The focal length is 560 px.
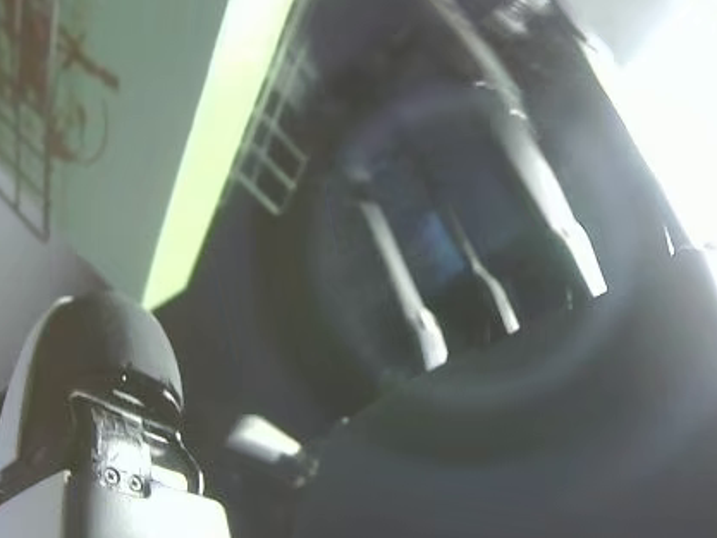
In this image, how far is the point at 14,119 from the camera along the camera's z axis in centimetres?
28.8

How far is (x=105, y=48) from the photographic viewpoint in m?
0.216

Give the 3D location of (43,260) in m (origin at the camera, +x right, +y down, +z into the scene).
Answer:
(-0.263, -0.009, 0.533)

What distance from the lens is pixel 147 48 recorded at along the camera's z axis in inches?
7.93

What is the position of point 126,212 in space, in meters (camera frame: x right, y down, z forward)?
(-0.097, -0.025, 0.262)

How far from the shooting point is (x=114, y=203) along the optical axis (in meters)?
0.265

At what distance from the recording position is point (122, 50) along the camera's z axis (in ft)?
0.687

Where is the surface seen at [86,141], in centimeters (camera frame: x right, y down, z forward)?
(-11.1, -5.3, 25.5)

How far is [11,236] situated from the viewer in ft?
1.546

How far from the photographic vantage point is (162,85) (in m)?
0.205

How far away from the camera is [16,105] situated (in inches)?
11.03

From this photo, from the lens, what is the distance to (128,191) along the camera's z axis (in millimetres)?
253
